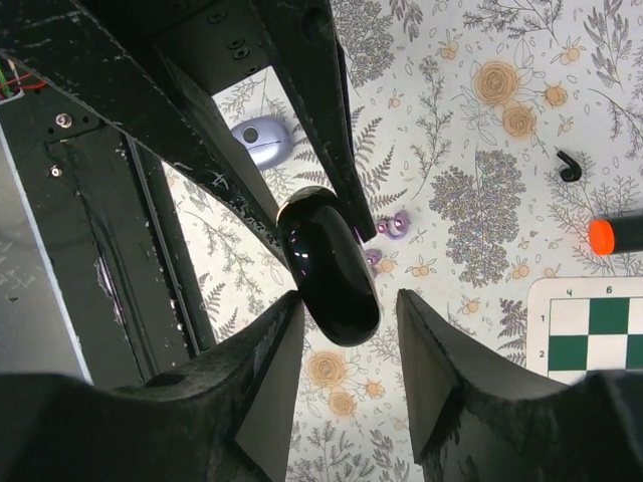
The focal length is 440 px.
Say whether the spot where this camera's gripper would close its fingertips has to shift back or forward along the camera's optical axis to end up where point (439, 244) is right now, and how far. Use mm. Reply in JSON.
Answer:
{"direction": "forward", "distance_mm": 270}

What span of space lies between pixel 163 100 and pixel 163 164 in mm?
360

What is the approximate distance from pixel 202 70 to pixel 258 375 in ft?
0.375

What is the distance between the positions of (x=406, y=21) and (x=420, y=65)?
0.137 feet

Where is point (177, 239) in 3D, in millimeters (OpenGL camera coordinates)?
(-149, 1, -464)

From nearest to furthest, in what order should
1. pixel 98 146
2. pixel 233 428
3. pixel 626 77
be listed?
pixel 233 428, pixel 626 77, pixel 98 146

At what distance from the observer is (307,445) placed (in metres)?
0.472

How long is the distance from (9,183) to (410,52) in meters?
0.435

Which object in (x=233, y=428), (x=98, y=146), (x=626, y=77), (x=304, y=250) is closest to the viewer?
(x=233, y=428)

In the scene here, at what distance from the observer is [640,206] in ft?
1.255

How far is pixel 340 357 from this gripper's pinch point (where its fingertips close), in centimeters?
32.0

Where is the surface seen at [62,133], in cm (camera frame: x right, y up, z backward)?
(-26.1, 10.9, -45.8)

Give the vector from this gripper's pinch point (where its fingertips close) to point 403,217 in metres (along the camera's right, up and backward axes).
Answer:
(0.070, 0.043, -0.271)

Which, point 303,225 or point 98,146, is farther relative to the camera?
point 98,146

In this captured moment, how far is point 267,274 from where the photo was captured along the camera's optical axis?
0.452m

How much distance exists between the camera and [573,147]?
0.386 m

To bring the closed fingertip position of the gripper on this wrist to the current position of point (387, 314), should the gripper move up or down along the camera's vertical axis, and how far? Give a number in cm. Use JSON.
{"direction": "down", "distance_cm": 5.5}

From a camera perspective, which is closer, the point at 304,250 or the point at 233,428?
the point at 233,428

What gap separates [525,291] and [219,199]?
362mm

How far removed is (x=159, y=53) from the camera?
13.3 cm

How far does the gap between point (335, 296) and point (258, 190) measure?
4.7 cm

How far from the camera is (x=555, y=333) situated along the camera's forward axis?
41.1 centimetres

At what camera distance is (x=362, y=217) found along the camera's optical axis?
0.155 metres

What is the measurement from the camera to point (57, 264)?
485mm

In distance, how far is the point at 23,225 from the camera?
0.486 meters

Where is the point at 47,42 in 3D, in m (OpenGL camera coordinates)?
(-0.057, 0.041, -0.095)

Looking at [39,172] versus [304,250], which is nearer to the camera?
[304,250]
